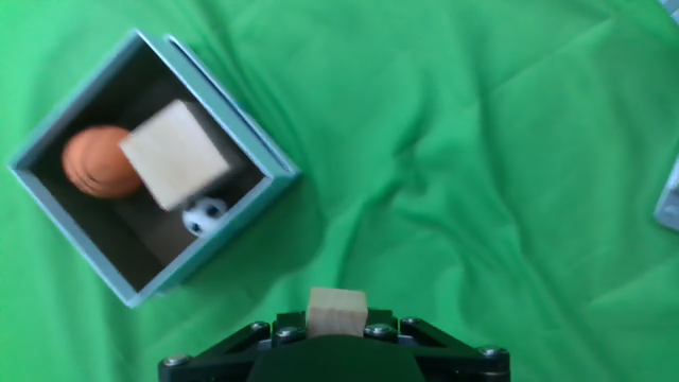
How wide should I open the fingers to get around the orange basketball, in meters?
0.047 m

